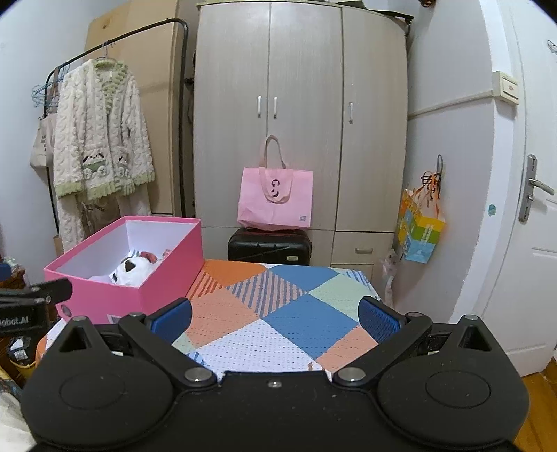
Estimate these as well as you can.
The box at (x=114, y=296) and the wardrobe at (x=299, y=122) are 106.0 centimeters apart.
The wardrobe at (x=299, y=122) lies at roughly 108.8 centimeters from the camera.
The picture puts the panda plush at (x=131, y=271) at a depth of 36.8 centimeters.
The Euclidean distance from the pink bag at (x=275, y=194) to the cloth at (x=279, y=305) measures 72.4 centimeters.
Measured in 3D, the distance from the panda plush at (x=131, y=271) to the black suitcase at (x=270, y=248) is 73.1 centimeters.
Depth-wise, the black suitcase at (x=270, y=248) exceeds the box at (x=114, y=296) by 78.2 centimeters.
